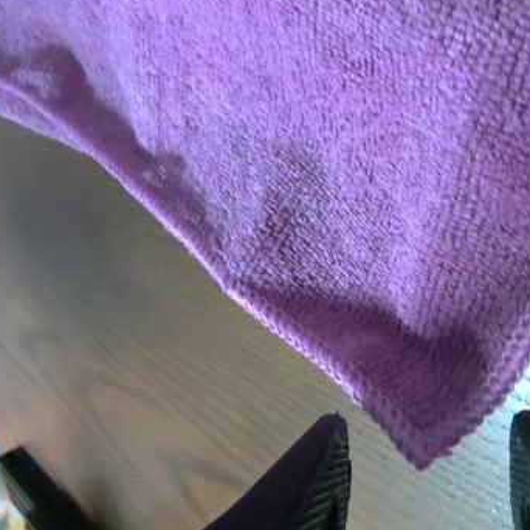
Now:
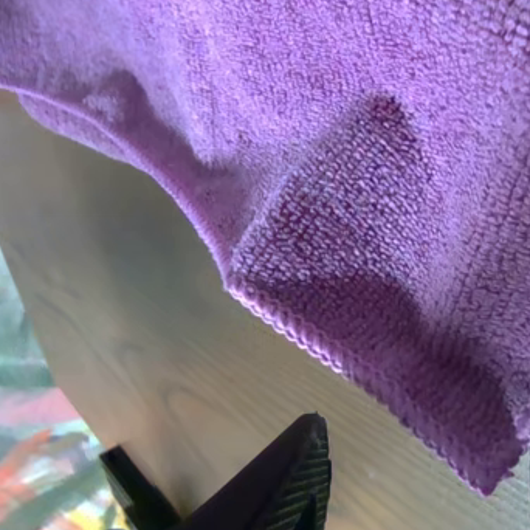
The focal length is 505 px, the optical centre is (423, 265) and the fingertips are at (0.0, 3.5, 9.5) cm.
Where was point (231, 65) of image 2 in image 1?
[198, 51]
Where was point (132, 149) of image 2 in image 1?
[69, 127]
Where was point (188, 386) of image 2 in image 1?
[110, 376]
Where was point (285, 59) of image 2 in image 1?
[242, 56]
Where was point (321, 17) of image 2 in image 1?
[272, 22]
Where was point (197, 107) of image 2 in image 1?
[143, 91]
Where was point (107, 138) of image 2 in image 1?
[37, 113]
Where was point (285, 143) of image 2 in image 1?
[232, 134]
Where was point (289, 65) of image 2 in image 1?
[244, 62]
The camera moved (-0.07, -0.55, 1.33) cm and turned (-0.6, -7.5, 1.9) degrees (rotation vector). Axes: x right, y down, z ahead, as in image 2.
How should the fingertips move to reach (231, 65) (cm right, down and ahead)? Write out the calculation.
Match in image 1: (198, 51)
Lens distortion: too large to triangulate
Depth by eye ~ 12.3 cm
Right of the camera = (x - centre x) * depth / focal length = (231 - 423) * 12.3 / 505 = -4.7 cm
Down from the camera = (y - centre y) * depth / focal length = (65 - 265) * 12.3 / 505 = -4.9 cm
Offset = (right, down, depth) - fingertips = (-4.7, -4.9, 12.3) - (0.0, 3.5, 9.5) = (-4.7, -8.4, 2.8) cm
Between the fingers? no
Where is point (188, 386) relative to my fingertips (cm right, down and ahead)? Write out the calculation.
Match in image 1: (110, 376)
Lens distortion: small
Corrected for the turn = (110, 376) rotated by (0.6, 7.5, -1.9) degrees = (199, 372)
Disparity in y = 372 - 386 = -14 px
Pixels from centre = 372 - 265 = 107 px
Depth = (focal length * move down - pixels from centre * move ahead) / disparity = (505 * (-0.55) - 107 * 1.33) / (-14) = (-277.75 - 142.31) / (-14) = -420.06 / (-14) = 30.0 cm
Right of the camera = (x - centre x) * depth / focal length = (188 - 423) * 30.0 / 505 = -14.0 cm
Down from the camera = (y - centre y) * depth / focal length = (386 - 265) * 30.0 / 505 = 7.2 cm
Offset = (right, down, depth) - fingertips = (-14.0, 7.2, 30.0) - (0.0, 3.5, 9.5) = (-14.0, 3.7, 20.5) cm
Between the fingers? no
